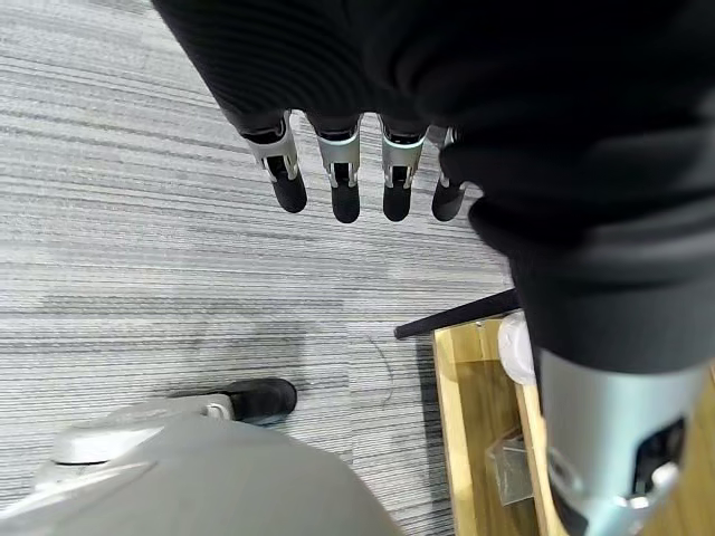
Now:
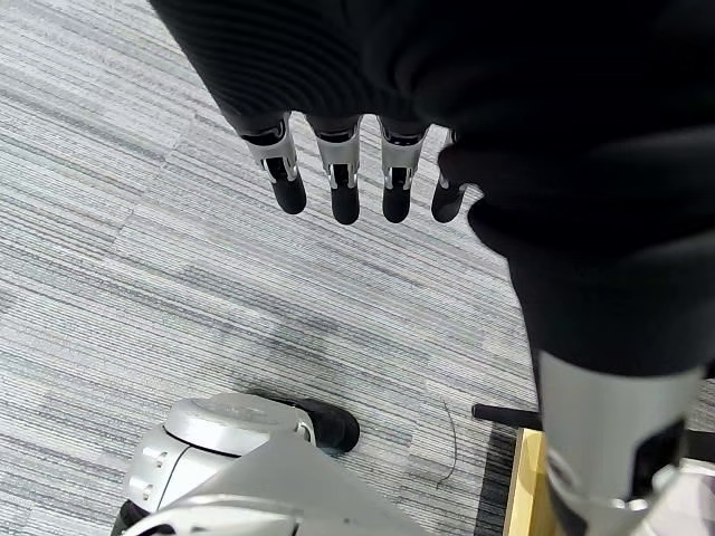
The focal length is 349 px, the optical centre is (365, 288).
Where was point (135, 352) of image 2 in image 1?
[24, 404]
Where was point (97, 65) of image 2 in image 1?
out of view
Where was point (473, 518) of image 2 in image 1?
[421, 421]
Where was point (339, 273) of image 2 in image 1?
[224, 251]
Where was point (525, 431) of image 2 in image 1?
[436, 332]
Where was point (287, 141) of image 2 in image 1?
on the gripper
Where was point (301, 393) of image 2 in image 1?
[226, 380]
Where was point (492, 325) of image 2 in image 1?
[392, 255]
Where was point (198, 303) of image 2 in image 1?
[75, 331]
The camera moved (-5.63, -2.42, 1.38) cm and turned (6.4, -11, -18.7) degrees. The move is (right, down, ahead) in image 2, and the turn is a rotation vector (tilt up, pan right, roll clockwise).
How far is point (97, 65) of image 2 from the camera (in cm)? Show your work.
Match in image 1: out of view, so can't triangulate
Depth by eye ~ 61.6 cm
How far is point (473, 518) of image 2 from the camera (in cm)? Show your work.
Match in image 1: (421, 421)
Lens distortion: small
Corrected for the turn = (421, 421) rotated by (-6.4, 11, 18.7) degrees = (439, 497)
Disparity in x = 439 - 473 = -34 px
Pixels from centre = 439 - 365 = 74 px
Depth = (focal length * move right - pixels from centre * move ahead) / disparity = (349 * (-5.63) - 74 * 1.38) / (-34) = (-1964.87 - 102.12) / (-34) = -2066.99 / (-34) = 60.8 cm
